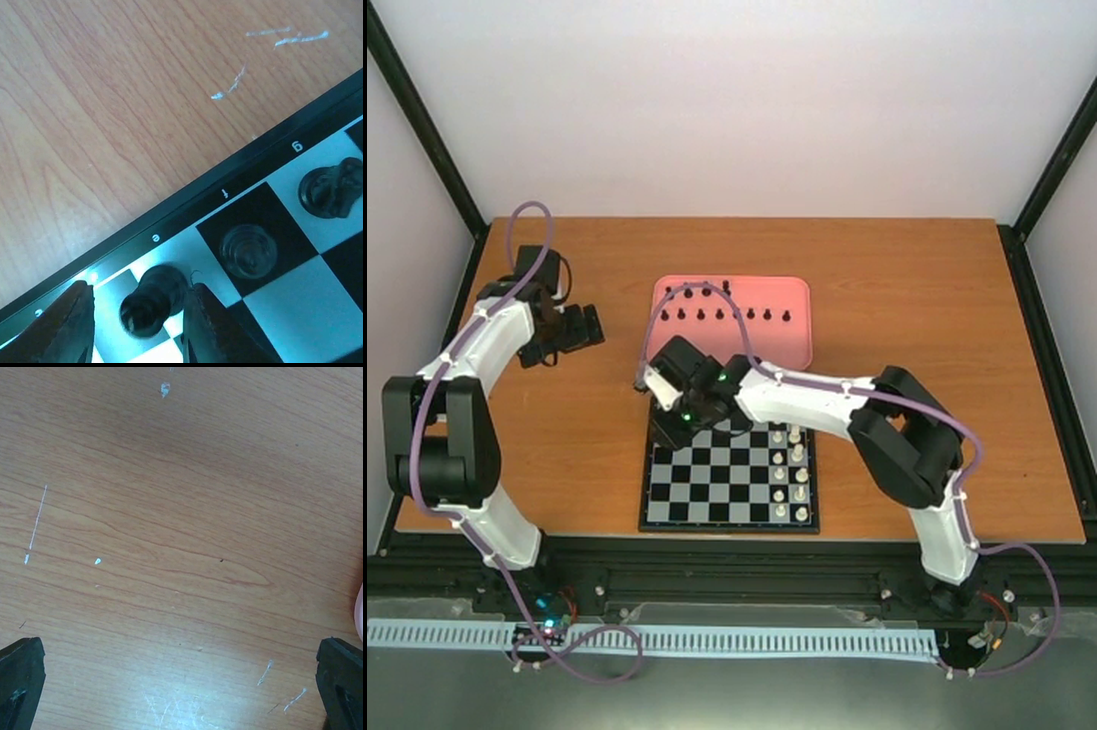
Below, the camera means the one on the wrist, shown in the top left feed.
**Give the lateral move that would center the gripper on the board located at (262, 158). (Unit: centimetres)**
Best guess: 4.4 cm to the right.

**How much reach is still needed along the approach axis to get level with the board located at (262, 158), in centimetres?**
Roughly 4.3 cm.

